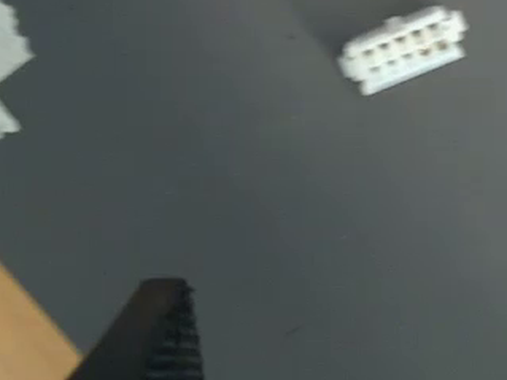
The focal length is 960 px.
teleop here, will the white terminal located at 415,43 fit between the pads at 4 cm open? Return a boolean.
true
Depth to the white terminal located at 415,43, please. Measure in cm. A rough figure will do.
Estimated at 24 cm.
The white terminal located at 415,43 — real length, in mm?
Looks like 32 mm.
